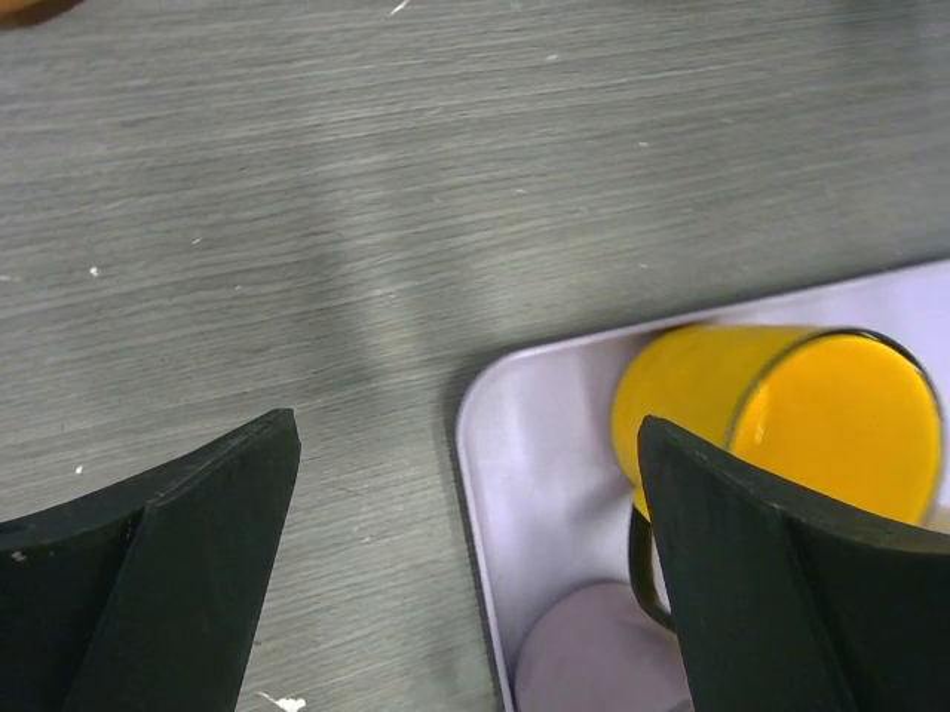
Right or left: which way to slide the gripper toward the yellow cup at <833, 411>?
Right

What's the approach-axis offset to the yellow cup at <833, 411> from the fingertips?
0.045m

